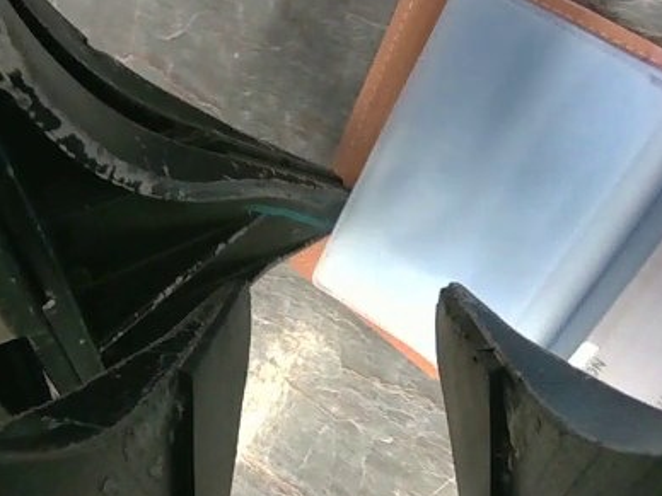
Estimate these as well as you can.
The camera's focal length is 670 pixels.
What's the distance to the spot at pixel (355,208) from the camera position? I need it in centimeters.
It's roughly 18.7 centimeters from the lens.

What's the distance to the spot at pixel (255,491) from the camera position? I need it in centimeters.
It's roughly 25.0 centimeters from the lens.

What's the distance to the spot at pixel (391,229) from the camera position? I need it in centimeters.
It's roughly 18.2 centimeters from the lens.

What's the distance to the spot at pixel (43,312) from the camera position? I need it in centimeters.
It's roughly 11.6 centimeters from the lens.

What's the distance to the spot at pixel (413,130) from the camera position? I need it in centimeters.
It's roughly 17.2 centimeters from the lens.

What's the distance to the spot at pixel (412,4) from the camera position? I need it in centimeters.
It's roughly 17.1 centimeters from the lens.

